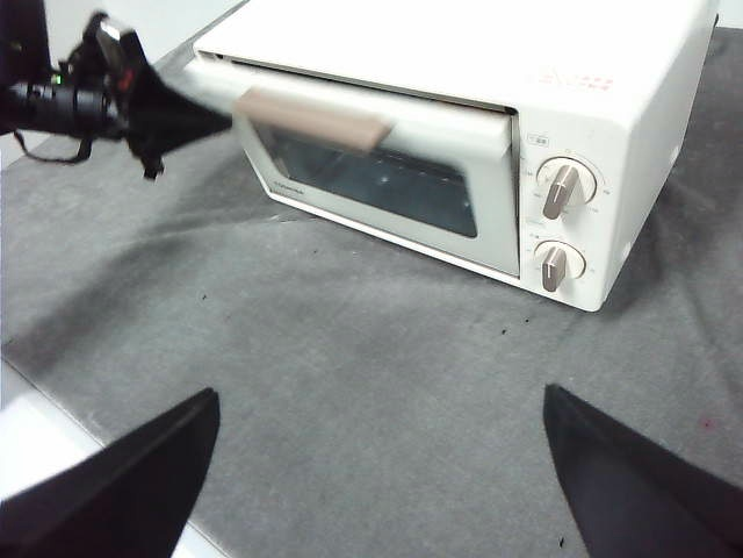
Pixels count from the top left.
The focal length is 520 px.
<question>What's the horizontal offset of the handle seen at [354, 130] from the tool tip in this view in cm? Digits only. Use signs: + is right.</question>
<answer>-1.9</answer>
<question>To point my fingers straight at the handle seen at [354, 130], up or down in my image?</question>
<answer>up</answer>
<question>Find the depth of the handle seen at [354, 130]. Use cm. Digits only.</question>
<answer>36.7</answer>
